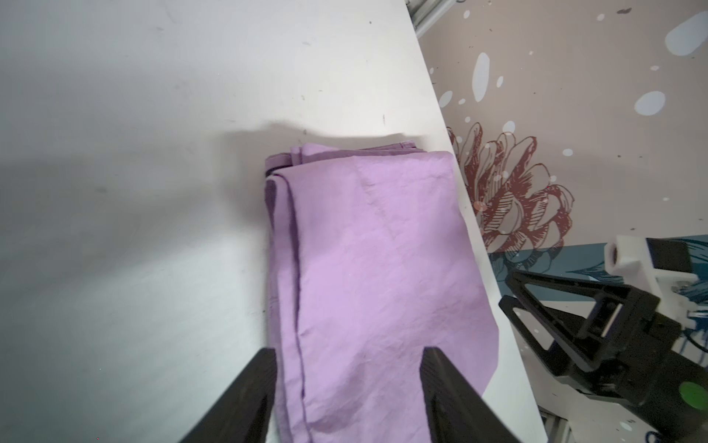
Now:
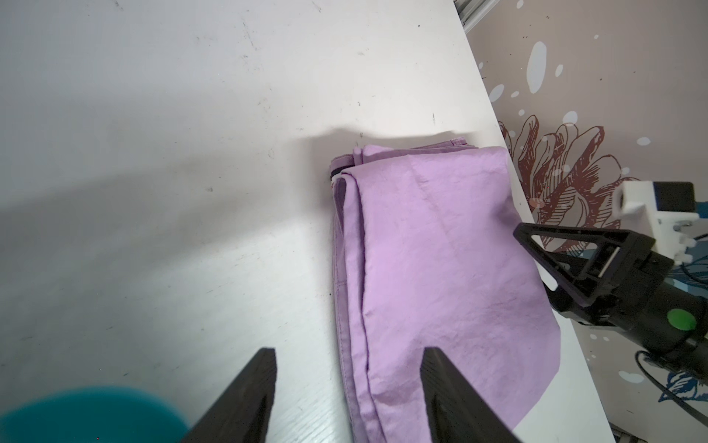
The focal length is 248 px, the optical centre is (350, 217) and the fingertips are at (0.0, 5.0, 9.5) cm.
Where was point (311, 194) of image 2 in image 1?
[242, 197]
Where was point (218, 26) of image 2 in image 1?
out of view
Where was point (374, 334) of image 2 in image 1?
[311, 355]
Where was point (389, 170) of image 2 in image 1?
[329, 171]
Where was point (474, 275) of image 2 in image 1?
[420, 280]
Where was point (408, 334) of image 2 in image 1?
[350, 349]
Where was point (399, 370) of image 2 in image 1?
[340, 390]
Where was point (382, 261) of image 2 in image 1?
[321, 273]
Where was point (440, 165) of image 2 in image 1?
[387, 168]
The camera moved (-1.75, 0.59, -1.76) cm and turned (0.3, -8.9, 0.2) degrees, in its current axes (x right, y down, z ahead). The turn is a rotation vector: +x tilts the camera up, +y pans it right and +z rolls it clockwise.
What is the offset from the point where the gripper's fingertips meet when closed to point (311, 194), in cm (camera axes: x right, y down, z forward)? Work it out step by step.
Match in image 1: (242, 197)
Lens distortion: small
With the camera's turn undone = (242, 197) rotated by (-0.3, 8.9, -0.2) degrees = (285, 200)
Disparity in x = 285 - 311 = -26 px
Pixels from centre = 285 - 350 = -65 px
Depth = (focal length * move right - pixels from centre * move ahead) / disparity = (248 * (-1.75) - (-65) * (-1.76)) / (-26) = (-434 - 114.4) / (-26) = -548.4 / (-26) = 21.1 cm
Right of the camera ~ -3.3 cm
Down from the camera ~ -1.8 cm
From the fingertips = (right, down, depth) - fingertips = (-3.3, -1.8, 21.1) - (0.0, 5.0, 9.5) = (-3.3, -6.8, 11.6) cm
Is that point where the fingertips would close? no
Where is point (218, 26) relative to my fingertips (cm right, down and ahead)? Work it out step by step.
Match in image 1: out of view, so can't triangulate
Depth by eye ~ 21.1 cm
Right of the camera ~ -11.2 cm
Down from the camera ~ -15.2 cm
From the fingertips = (right, down, depth) - fingertips = (-11.2, -15.2, 21.1) - (0.0, 5.0, 9.5) = (-11.2, -20.2, 11.6) cm
Is that point where the fingertips would close? no
